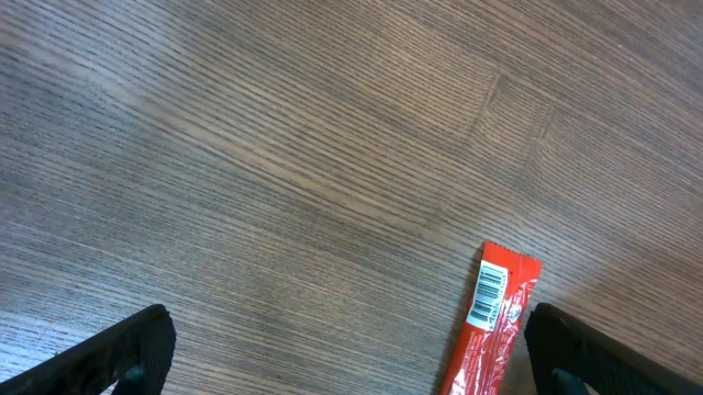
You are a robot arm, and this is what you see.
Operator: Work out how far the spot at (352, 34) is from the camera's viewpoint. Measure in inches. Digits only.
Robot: 6.5
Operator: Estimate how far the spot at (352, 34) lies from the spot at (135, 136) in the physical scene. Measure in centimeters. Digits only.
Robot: 10.5
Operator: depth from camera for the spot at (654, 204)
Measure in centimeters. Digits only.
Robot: 20.3
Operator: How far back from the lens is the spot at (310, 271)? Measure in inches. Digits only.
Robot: 6.6
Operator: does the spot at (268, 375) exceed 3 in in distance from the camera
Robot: yes
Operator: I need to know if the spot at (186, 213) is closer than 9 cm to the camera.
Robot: no
